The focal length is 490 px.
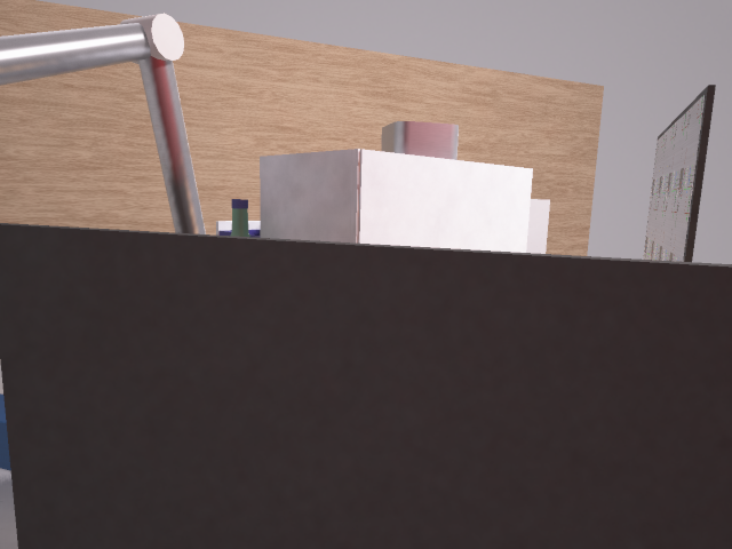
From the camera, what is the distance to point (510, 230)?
1.044 metres

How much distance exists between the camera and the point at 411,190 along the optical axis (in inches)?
32.20

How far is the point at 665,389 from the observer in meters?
0.420

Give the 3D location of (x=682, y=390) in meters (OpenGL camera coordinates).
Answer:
(0.270, -0.099, -0.417)

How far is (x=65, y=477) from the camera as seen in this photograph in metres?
0.651

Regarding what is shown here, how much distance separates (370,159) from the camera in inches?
29.40

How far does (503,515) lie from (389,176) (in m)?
0.504

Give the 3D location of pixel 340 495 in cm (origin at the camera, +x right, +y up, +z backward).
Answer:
(-2.8, -24.1, -53.1)

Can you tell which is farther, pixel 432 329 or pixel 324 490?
pixel 324 490

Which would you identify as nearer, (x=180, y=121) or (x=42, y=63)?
(x=42, y=63)

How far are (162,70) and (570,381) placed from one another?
2.176 ft

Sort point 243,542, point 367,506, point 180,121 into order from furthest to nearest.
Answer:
point 180,121 → point 243,542 → point 367,506

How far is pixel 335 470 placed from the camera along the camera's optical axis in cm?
52.8

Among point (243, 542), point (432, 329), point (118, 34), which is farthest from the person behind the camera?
point (118, 34)

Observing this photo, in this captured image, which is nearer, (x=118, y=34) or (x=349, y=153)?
(x=118, y=34)

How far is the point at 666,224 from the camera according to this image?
31.75 inches

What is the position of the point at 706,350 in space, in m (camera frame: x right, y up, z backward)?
(0.284, -0.063, -0.407)

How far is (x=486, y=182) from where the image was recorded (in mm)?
961

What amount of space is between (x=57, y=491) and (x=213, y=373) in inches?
12.56

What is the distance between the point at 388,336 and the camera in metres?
0.488

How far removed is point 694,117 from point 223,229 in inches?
36.10

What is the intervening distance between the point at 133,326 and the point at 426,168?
51.8cm

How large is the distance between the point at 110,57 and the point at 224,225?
0.542 metres
